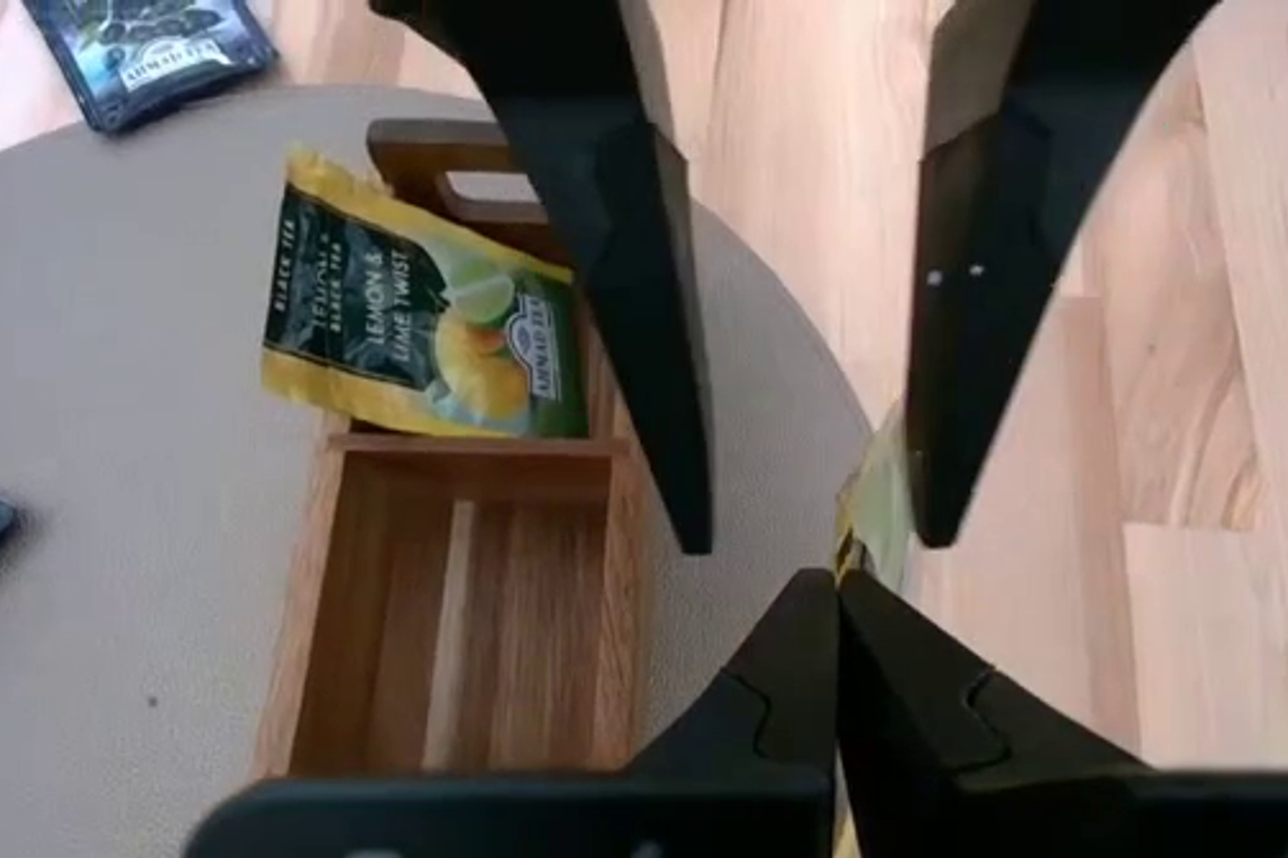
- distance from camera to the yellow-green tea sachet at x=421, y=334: 8 inches.
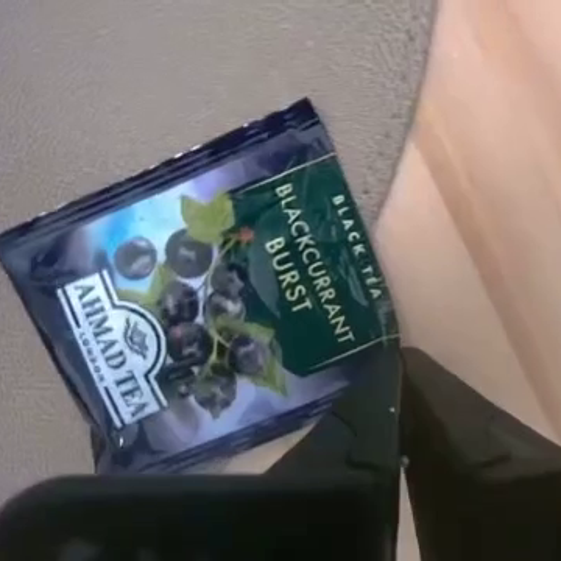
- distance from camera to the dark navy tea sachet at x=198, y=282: 4 inches.
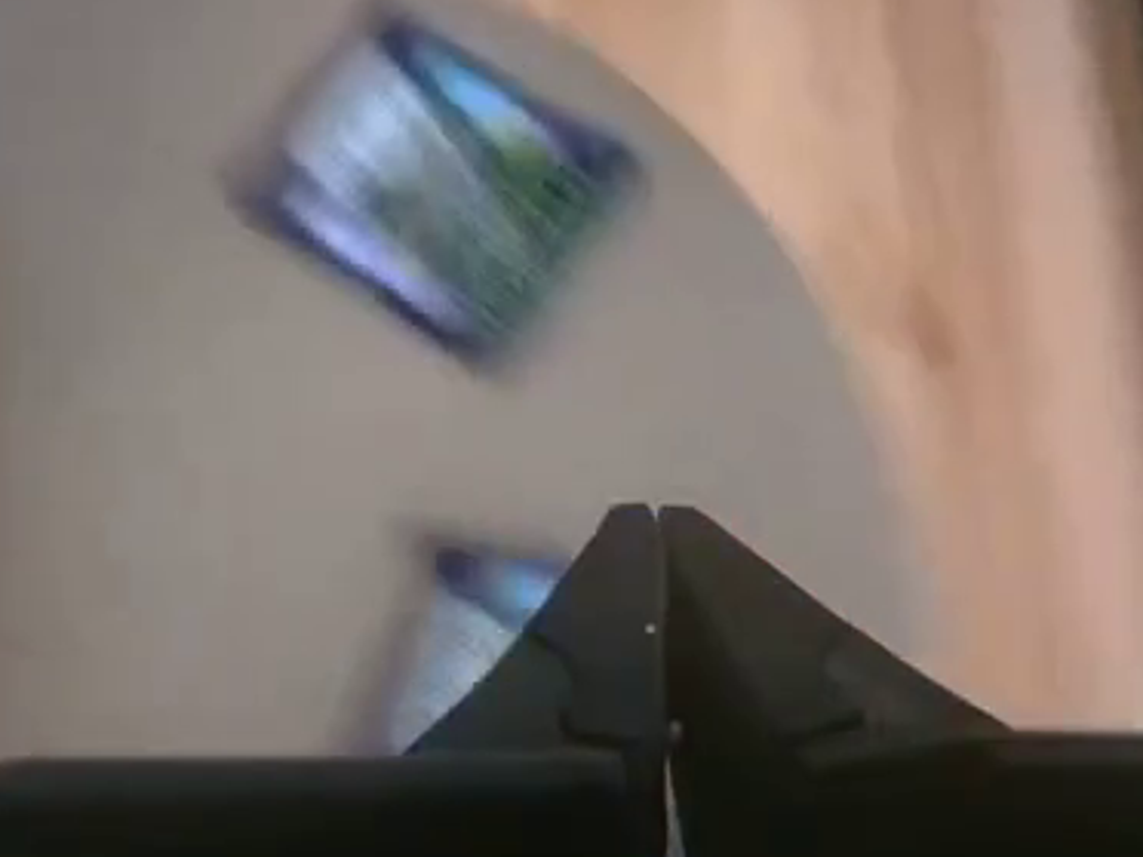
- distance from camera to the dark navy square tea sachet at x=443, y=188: 9 inches.
